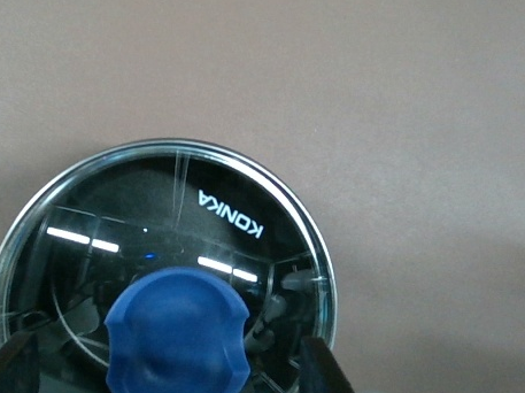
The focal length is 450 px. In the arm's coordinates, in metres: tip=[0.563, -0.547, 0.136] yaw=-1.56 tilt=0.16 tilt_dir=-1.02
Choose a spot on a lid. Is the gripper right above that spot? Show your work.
Lid: pixel (172, 344)
Spot straight below the gripper: (168, 352)
Offset right in the image ~ 0.002 m
Offset up in the image ~ 0.003 m
Image right, in the arm's axes = (cos(yaw), sin(yaw)) = (cos(-1.56), sin(-1.56)) = (0.011, -1.000)
Image up, in the arm's axes = (-sin(yaw), cos(yaw)) = (1.000, 0.011)
Move = offset right * image right + offset up * image up = 0.002 * (0.011, -1.000) + 0.003 * (1.000, 0.011) = (0.003, -0.002) m
New position = tip + move = (0.563, -0.547) + (0.003, -0.002) = (0.566, -0.549) m
Length of the move = sqrt(0.003**2 + (-0.002)**2) = 0.004 m
Lined up (within 0.02 m)? 0.004 < 0.02, so yes
